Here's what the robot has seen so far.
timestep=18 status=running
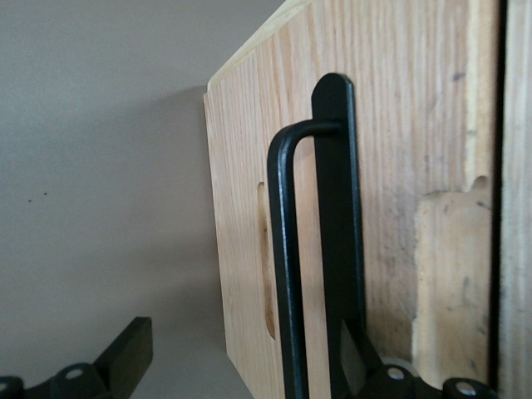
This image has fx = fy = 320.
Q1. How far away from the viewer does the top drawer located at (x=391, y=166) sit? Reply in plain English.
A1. Roughly 0.119 m.

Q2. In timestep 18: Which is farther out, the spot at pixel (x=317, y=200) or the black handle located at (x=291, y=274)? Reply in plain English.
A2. That would be the spot at pixel (x=317, y=200).

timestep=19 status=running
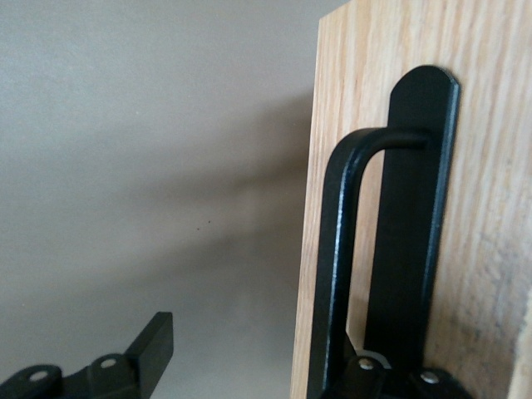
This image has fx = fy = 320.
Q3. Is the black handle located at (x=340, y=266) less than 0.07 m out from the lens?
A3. No.

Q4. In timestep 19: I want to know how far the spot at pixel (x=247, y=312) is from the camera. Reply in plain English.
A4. It's 0.384 m away.

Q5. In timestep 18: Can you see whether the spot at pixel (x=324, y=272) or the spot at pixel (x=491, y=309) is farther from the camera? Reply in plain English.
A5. Farther: the spot at pixel (x=324, y=272)

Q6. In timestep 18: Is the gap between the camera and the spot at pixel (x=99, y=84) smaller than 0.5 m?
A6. Yes.

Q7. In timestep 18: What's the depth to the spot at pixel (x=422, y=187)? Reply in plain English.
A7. Close to 0.108 m.

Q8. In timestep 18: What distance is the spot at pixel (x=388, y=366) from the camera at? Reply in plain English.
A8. About 0.107 m.

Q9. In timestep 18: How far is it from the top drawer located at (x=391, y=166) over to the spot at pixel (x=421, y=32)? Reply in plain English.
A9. Approximately 0.044 m.

